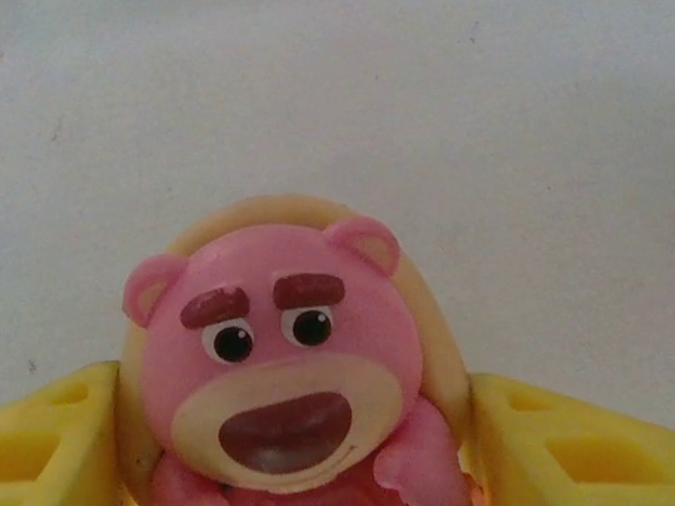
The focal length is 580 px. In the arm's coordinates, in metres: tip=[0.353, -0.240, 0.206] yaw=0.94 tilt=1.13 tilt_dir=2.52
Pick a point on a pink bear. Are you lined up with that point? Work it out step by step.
Pink bear: pixel (295, 429)
Spot straight below the gripper: (303, 407)
Offset right in the image ~ -0.001 m
Offset up in the image ~ -0.011 m
Image right, in the arm's axes = (cos(yaw), sin(yaw)) = (cos(0.94), sin(0.94)) = (0.590, 0.808)
Image up, in the arm's axes = (-sin(yaw), cos(yaw)) = (-0.808, 0.590)
Move = offset right * image right + offset up * image up = -0.001 * (0.590, 0.808) + (-0.011) * (-0.808, 0.590) = (0.008, -0.007) m
Target = tip + move = (0.353, -0.240) + (0.008, -0.007) = (0.361, -0.247) m
Length of the move = sqrt(0.008**2 + (-0.007)**2) = 0.011 m
Lined up (within 0.02 m)? 0.011 < 0.02, so yes
